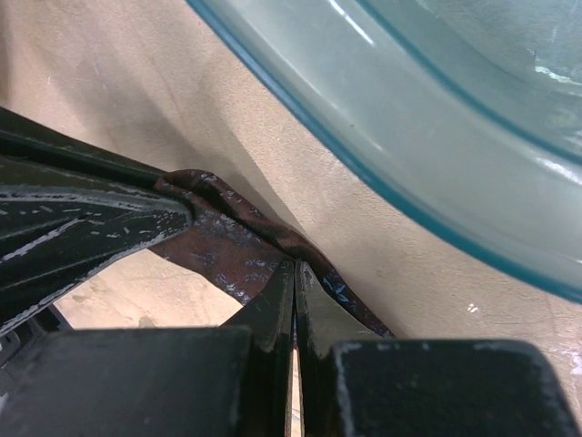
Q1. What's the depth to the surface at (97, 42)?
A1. 0.155 m

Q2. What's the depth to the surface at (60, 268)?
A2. 0.115 m

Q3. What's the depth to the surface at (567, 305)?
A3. 0.119 m

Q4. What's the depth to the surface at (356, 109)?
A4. 0.123 m

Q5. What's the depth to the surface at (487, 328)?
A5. 0.132 m

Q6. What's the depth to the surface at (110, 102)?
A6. 0.164 m

